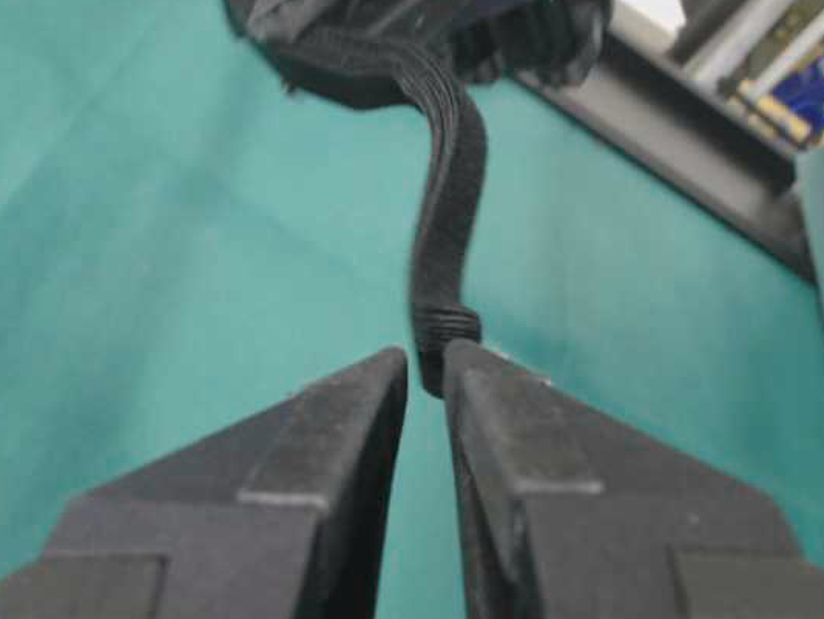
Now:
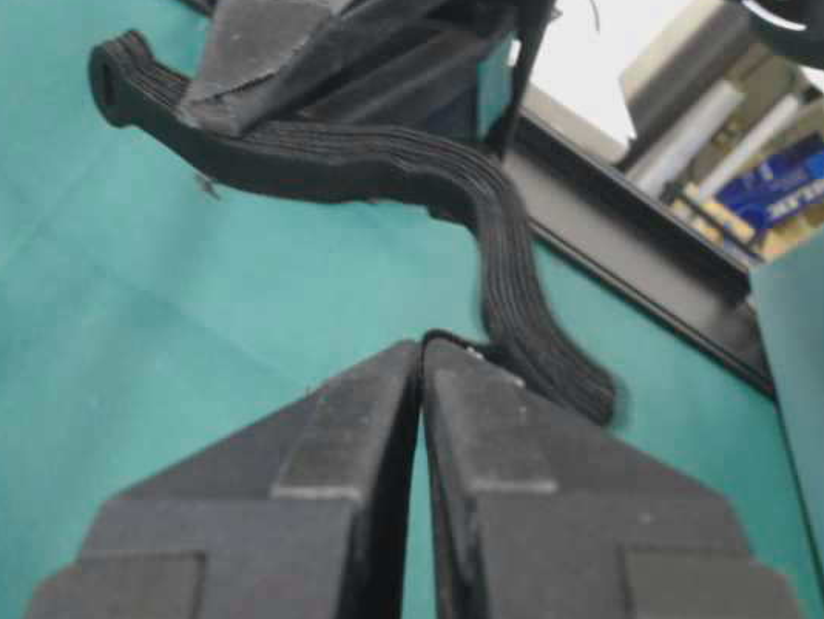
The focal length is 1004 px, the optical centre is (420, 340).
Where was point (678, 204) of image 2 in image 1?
[732, 101]
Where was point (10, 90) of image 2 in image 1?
out of view
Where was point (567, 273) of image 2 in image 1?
[608, 158]
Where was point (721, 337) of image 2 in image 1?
[765, 224]
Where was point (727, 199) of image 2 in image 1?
[783, 96]
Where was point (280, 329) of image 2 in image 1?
[323, 206]
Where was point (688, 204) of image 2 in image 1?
[743, 102]
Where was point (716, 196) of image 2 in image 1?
[772, 93]
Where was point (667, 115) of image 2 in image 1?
[723, 7]
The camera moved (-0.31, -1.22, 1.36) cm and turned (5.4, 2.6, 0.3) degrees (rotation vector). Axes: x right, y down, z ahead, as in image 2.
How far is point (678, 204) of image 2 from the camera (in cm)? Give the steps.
Match in image 1: (732, 101)
Lens distortion: small
Corrected for the turn = (732, 101) rotated by (-5.4, -2.6, -0.3) degrees = (677, 200)
Shift in y = 200 - 204 = -4 px, too small to triangulate
Depth ≈ 293.4 cm
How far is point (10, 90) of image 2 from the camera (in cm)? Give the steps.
Match in image 1: out of view, so can't triangulate
Depth ≈ 44.2 cm
